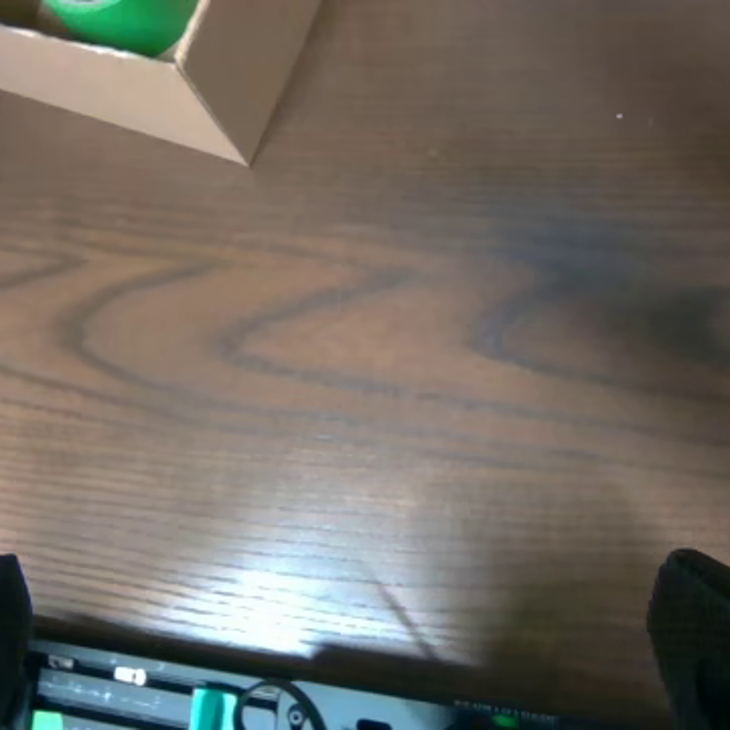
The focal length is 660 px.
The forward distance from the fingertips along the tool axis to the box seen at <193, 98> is 10.2 inches.
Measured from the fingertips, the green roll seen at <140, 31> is 13.5 inches away.
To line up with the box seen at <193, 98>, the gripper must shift left.
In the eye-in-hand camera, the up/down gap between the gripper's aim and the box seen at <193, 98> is 2.2 inches up.
